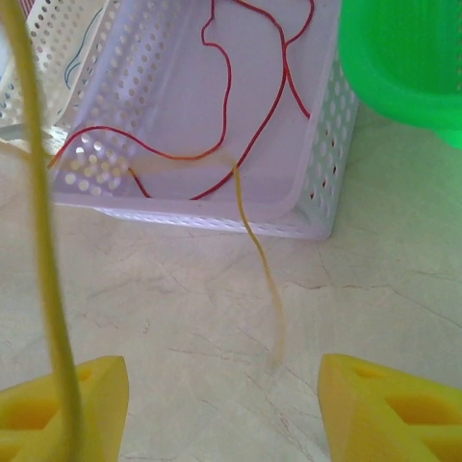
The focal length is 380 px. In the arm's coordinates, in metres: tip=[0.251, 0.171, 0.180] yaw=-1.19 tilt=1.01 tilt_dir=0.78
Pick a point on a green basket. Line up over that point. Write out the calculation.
Green basket: at (437, 64)
Where the gripper would land: (370, 393)
Gap right in the picture ≈ 0.083 m
Gap up in the picture ≈ 0.202 m
Picture right, in the arm's axes = (cos(yaw), sin(yaw)) = (cos(-1.19), sin(-1.19)) = (0.372, -0.928)
Picture up, in the arm's axes = (-sin(yaw), cos(yaw)) = (0.928, 0.372)
Move = gap right × picture right + gap up × picture up = 0.083 × (0.372, -0.928) + 0.202 × (0.928, 0.372) = (0.218, -0.002) m
Target = tip + move = (0.251, 0.171) + (0.218, -0.002) = (0.469, 0.169) m
Distance to move = √(0.218² + (-0.002)²) = 0.218 m
Lined up before the move (within 0.02 m)? 0.218 ≥ 0.02, so no
